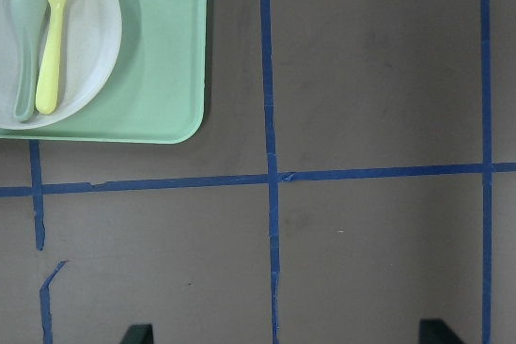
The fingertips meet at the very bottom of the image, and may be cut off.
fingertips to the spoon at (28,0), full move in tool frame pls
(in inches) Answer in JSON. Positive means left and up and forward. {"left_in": 9.3, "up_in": 8.0, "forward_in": 11.5}
